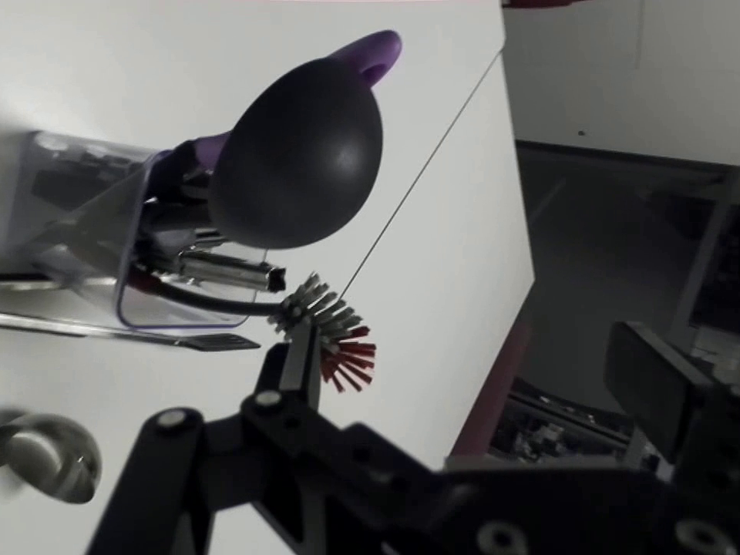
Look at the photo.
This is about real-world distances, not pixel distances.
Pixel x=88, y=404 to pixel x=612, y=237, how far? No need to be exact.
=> approximately 93 inches
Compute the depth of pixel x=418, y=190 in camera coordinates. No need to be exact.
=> approximately 33 inches
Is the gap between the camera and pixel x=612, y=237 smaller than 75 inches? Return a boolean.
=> false
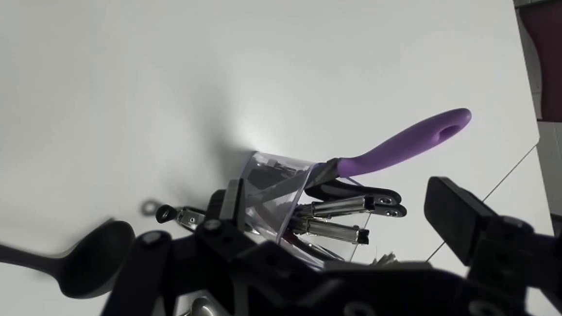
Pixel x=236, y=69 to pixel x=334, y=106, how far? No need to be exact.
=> approximately 7 inches
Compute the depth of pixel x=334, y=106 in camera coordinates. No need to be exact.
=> approximately 22 inches
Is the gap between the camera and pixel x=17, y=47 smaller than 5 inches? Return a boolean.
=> false
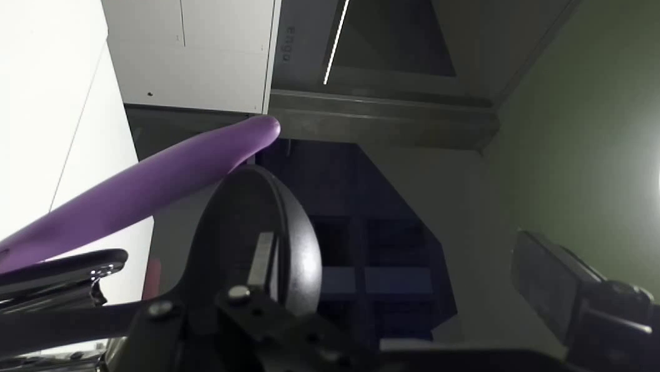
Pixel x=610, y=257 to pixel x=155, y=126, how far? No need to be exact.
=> approximately 100 inches
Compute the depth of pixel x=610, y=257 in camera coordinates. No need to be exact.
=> approximately 87 inches
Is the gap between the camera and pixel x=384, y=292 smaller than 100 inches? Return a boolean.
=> false
